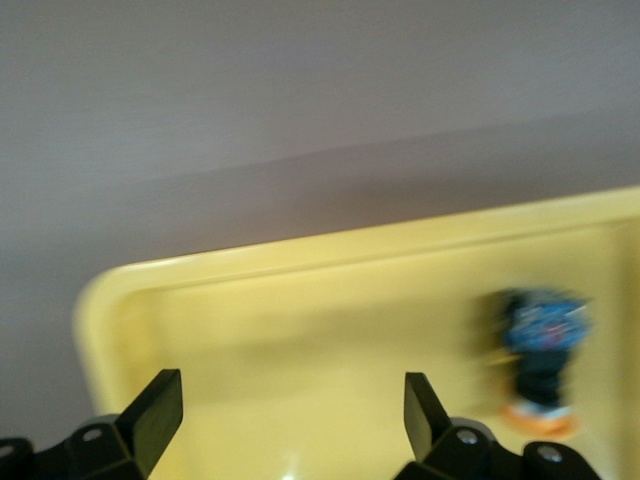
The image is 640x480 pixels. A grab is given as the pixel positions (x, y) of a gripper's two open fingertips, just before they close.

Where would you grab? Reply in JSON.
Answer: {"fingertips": [[461, 365], [582, 375]]}

